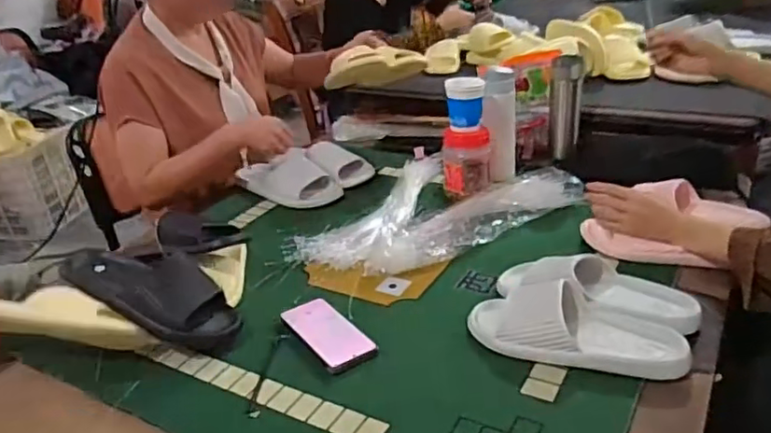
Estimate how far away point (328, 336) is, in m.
0.840
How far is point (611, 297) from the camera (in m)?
0.812
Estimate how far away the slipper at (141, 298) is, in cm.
85.8
